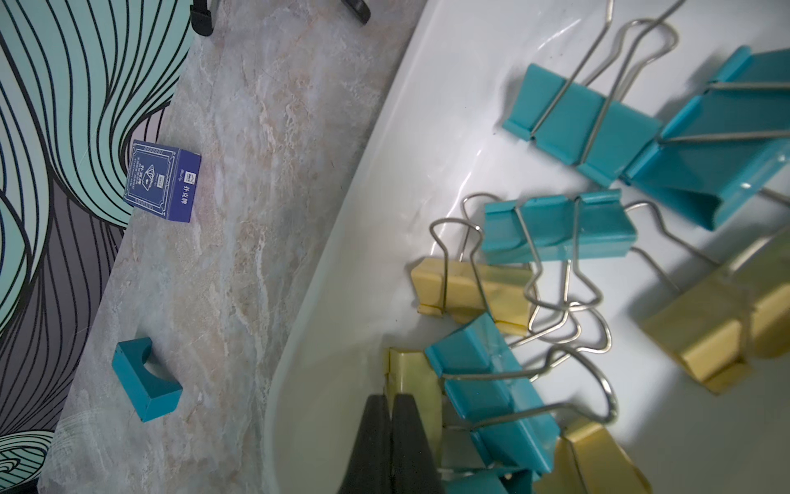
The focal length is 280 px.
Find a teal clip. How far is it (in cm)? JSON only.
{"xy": [154, 395], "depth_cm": 23.7}
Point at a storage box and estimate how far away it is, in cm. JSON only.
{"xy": [163, 167], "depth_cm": 24.9}
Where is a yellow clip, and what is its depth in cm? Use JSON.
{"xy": [506, 280], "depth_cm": 11.8}
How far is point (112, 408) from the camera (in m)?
0.313
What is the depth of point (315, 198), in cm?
19.3
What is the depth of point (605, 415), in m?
0.112
